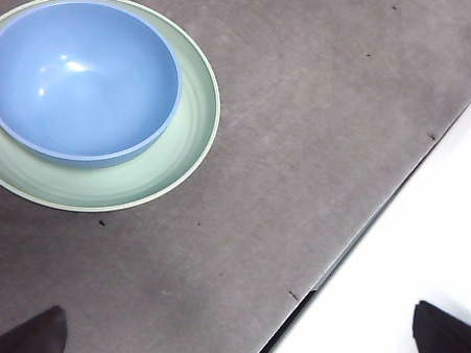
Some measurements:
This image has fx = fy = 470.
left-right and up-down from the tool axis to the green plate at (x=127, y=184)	Left by 9.0 cm; down by 4.5 cm.
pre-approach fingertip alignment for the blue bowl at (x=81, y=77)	Left by 13.7 cm; up by 2.9 cm.
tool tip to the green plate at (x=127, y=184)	26.7 cm.
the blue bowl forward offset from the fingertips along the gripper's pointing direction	31.2 cm.
